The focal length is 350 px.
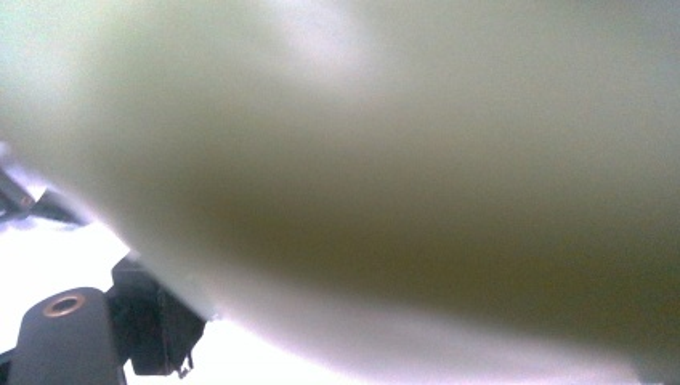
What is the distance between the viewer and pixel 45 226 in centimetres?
26.2

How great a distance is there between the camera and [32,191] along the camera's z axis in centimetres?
24.3
